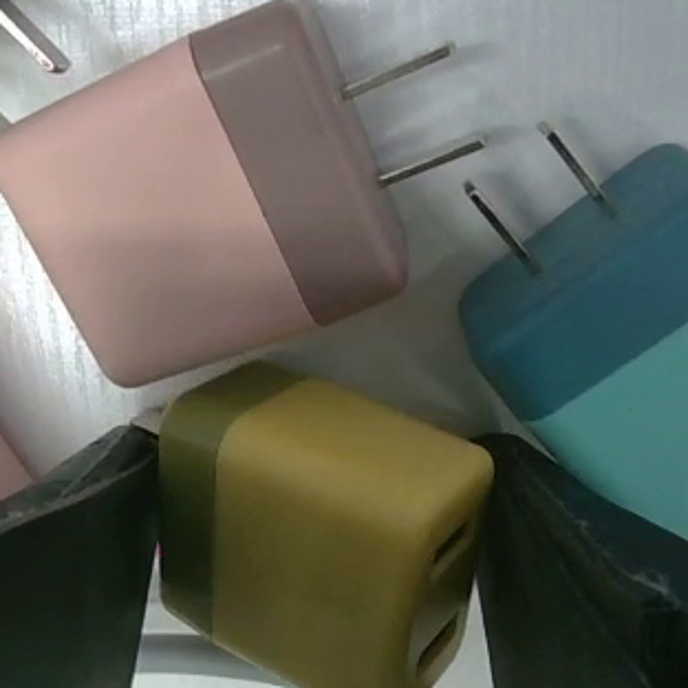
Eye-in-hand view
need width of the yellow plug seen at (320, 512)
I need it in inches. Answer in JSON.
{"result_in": 1.8}
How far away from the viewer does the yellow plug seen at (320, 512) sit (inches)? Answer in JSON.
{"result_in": 4.3}
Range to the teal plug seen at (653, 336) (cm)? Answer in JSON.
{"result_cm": 11.4}
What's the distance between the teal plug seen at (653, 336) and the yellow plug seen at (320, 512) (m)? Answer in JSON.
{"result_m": 0.050}
